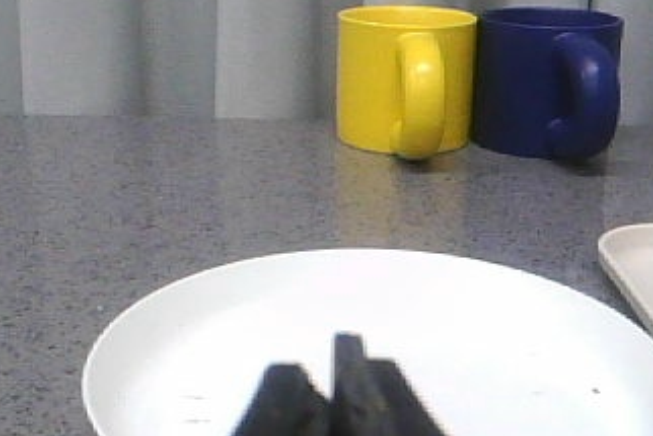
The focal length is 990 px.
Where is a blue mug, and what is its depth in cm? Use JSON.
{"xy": [548, 88], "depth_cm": 59.6}
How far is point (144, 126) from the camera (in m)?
0.679
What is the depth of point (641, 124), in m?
0.697
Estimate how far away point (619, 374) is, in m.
0.329
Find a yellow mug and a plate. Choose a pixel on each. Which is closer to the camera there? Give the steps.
Yellow mug: pixel (402, 53), depth ≈ 57.8 cm
Plate: pixel (552, 392), depth ≈ 33.0 cm
Compare the depths: 33.0 < 57.8
Closer: plate
